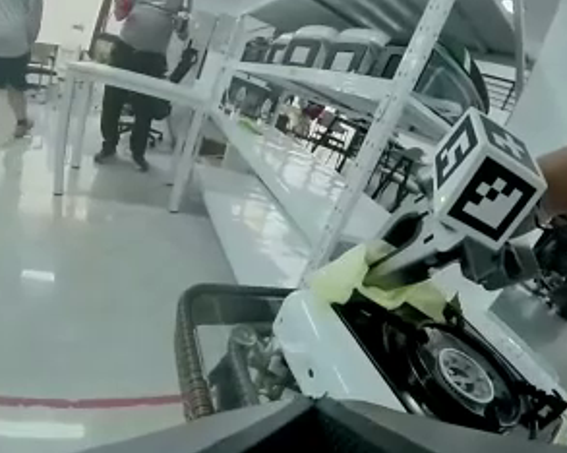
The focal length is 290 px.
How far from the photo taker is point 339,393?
0.187 metres

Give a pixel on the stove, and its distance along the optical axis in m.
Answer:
(438, 366), 0.226 m

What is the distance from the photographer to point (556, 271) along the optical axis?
2537mm

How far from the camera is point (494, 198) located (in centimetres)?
17.7

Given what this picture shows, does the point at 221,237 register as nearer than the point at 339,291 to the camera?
No

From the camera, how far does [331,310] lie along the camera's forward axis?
9.99 inches

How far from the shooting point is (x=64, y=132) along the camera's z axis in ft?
4.741

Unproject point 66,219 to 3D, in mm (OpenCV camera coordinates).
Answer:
(-1170, -55, 1406)

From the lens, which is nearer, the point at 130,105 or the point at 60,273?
the point at 60,273

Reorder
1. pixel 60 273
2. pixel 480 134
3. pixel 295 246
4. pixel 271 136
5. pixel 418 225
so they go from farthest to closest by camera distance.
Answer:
pixel 271 136 > pixel 295 246 > pixel 60 273 > pixel 418 225 > pixel 480 134

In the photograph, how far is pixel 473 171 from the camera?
17.4 centimetres

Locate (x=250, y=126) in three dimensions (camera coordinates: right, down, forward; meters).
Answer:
(-0.227, -0.680, 1.959)

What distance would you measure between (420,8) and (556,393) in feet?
4.107

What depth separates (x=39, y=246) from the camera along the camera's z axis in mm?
1153

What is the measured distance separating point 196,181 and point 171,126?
4.690ft

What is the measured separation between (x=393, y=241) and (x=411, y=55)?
0.542 m

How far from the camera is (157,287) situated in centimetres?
122.8

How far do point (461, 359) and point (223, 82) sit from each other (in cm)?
241.7

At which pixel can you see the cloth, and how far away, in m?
[360, 271], 0.286 m
